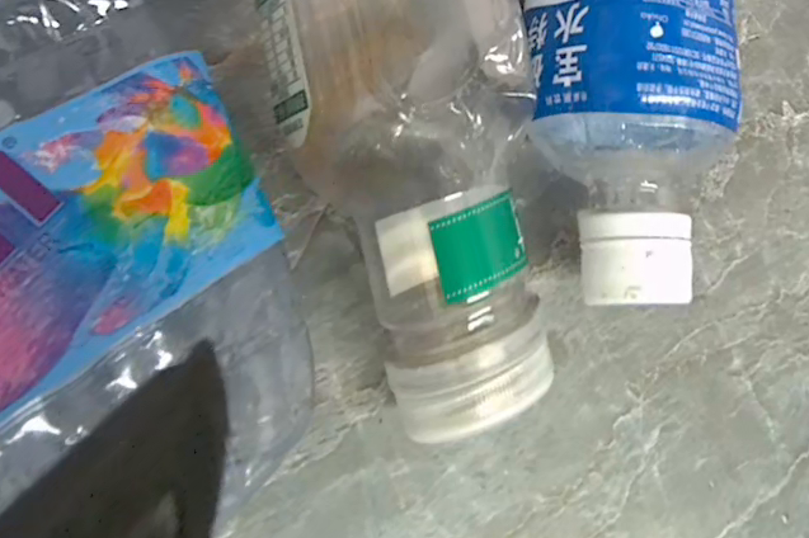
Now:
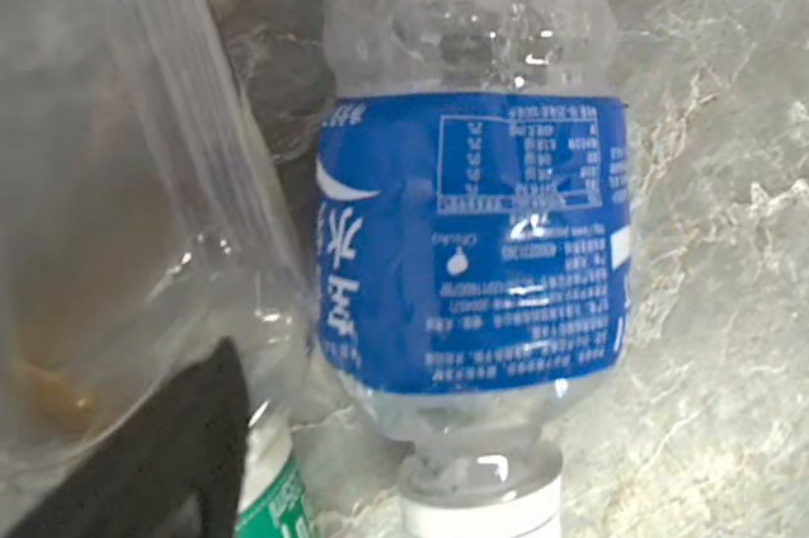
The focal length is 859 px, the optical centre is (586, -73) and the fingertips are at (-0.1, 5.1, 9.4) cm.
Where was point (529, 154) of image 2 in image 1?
out of view
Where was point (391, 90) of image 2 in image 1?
out of view
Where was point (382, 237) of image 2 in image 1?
[606, 15]
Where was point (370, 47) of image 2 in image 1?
out of view
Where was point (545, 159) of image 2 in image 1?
out of view
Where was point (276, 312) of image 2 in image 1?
[515, 75]
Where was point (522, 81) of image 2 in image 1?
out of view
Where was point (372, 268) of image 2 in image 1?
[597, 35]
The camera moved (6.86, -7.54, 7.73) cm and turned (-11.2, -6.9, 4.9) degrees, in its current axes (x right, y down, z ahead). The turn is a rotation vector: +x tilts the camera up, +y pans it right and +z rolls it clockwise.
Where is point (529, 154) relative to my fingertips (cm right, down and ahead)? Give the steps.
In image 1: out of view, so can't triangulate
Estimated depth ≈ 15.8 cm
Right of the camera ≈ -1.1 cm
Down from the camera ≈ 3.9 cm
Offset = (right, down, depth) - fingertips = (-1.1, 3.9, 15.8) - (-0.1, 5.1, 9.4) = (-1.0, -1.2, 6.4) cm
Is that point where the fingertips would close? no
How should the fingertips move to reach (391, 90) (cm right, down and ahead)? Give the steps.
In image 1: out of view, so can't triangulate
Estimated depth ≈ 16.0 cm
Right of the camera = (x - centre x) * depth / focal length = (391 - 586) * 16.0 / 859 = -3.6 cm
Down from the camera = (y - centre y) * depth / focal length = (90 - (-73)) * 16.0 / 859 = 3.0 cm
Offset = (right, down, depth) - fingertips = (-3.6, 3.0, 16.0) - (-0.1, 5.1, 9.4) = (-3.5, -2.1, 6.6) cm
Is that point where the fingertips would close? no
